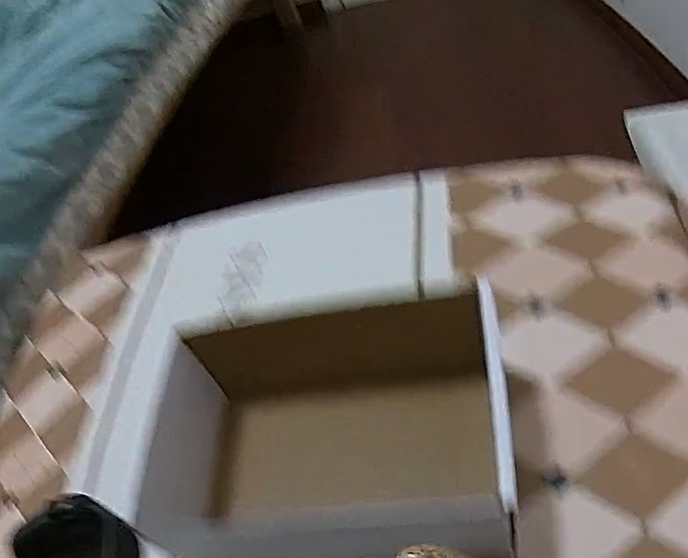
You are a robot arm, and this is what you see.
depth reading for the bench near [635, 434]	10.7 in
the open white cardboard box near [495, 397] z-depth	9.2 in
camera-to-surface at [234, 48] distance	89.9 in
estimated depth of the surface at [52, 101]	27.4 in
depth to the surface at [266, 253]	18.3 in
